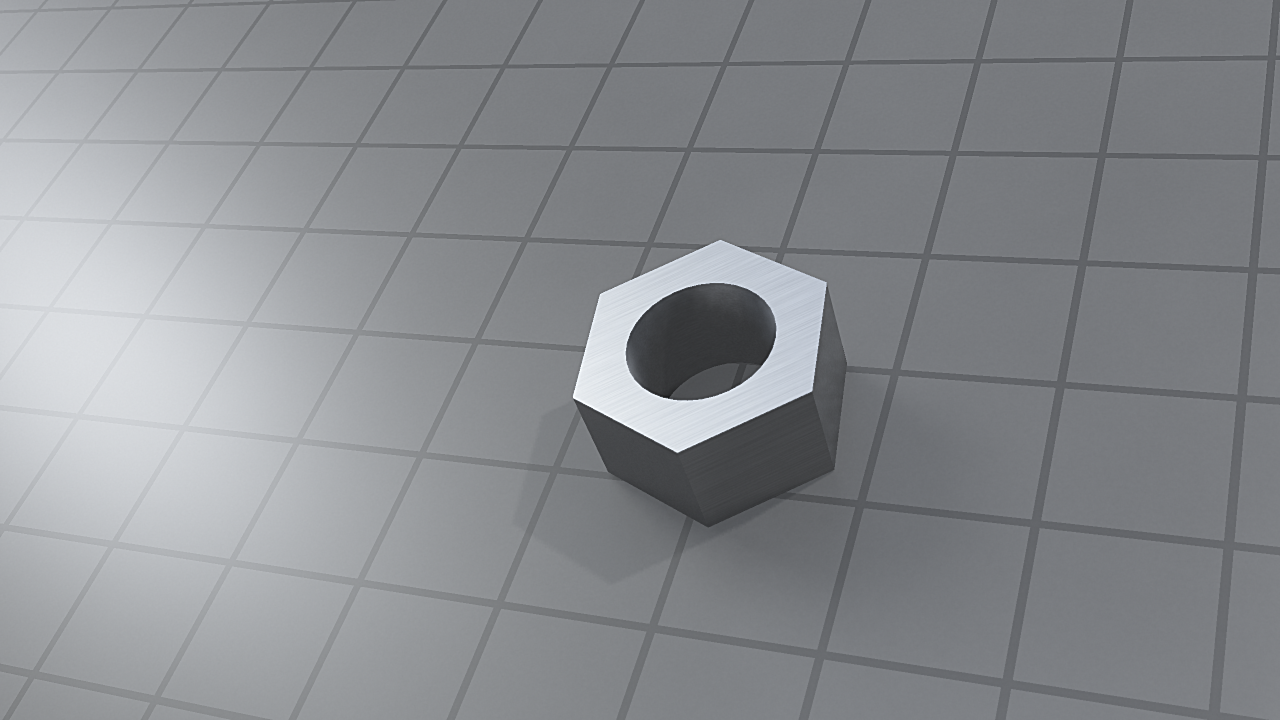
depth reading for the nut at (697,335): 247 millimetres
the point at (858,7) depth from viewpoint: 309 millimetres
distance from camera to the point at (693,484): 223 millimetres
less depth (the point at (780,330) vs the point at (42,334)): the point at (780,330)
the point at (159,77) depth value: 367 millimetres
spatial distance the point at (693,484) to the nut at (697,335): 34 millimetres
